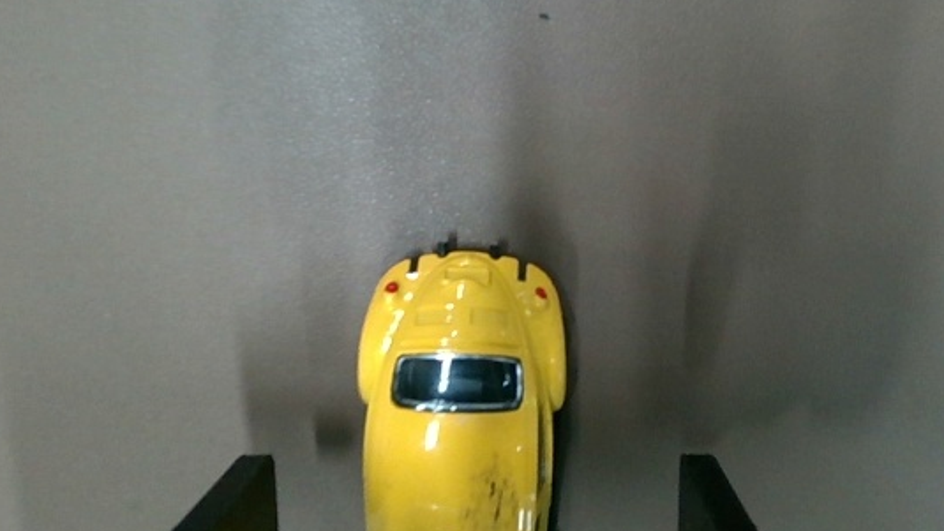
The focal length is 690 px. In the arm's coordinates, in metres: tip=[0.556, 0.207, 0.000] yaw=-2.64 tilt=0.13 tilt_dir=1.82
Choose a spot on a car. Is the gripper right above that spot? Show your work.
Car: pixel (461, 459)
Going straight down, the gripper lands at: (479, 467)
Gap right in the image ≈ 0.000 m
Gap up in the image ≈ 0.019 m
Image right, in the arm's axes = (cos(yaw), sin(yaw)) = (cos(-2.64), sin(-2.64)) = (-0.877, -0.481)
Image up, in the arm's axes = (-sin(yaw), cos(yaw)) = (0.481, -0.877)
Move = gap right × image right + gap up × image up = 0.000 × (-0.877, -0.481) + 0.019 × (0.481, -0.877) = (0.009, -0.017) m
Target = tip + move = (0.556, 0.207) + (0.009, -0.017) = (0.565, 0.190) m
Length of the move = √(0.009² + (-0.017)²) = 0.019 m
Lined up (within 0.02 m)? 0.019 < 0.02, so yes
